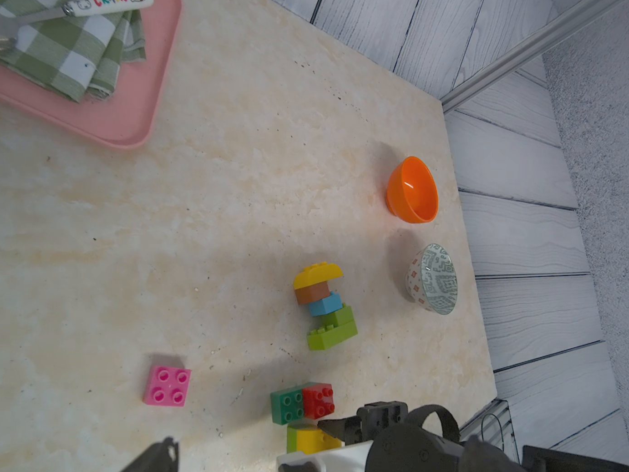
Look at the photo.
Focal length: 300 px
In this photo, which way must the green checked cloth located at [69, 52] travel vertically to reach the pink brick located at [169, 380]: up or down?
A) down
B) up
A
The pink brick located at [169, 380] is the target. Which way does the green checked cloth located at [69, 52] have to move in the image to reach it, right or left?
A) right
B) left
A
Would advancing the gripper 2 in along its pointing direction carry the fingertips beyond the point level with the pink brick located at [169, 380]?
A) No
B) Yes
A
